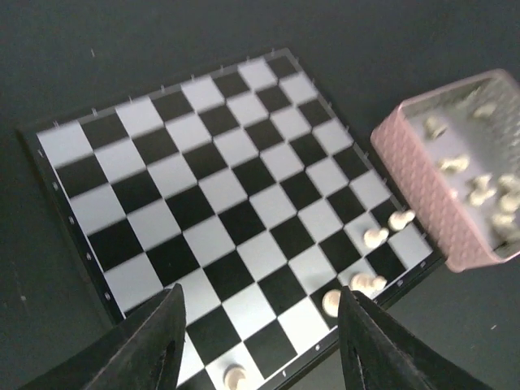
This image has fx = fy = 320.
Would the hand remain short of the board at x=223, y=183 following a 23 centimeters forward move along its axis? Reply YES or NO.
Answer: NO
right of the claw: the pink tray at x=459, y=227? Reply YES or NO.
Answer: YES
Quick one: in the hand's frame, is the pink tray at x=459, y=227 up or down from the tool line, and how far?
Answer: down 7.7 centimeters
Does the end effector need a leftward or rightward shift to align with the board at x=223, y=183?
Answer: left
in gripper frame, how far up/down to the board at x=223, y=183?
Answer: down 3.7 centimeters
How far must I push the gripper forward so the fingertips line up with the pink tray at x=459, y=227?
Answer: 17.7 centimeters
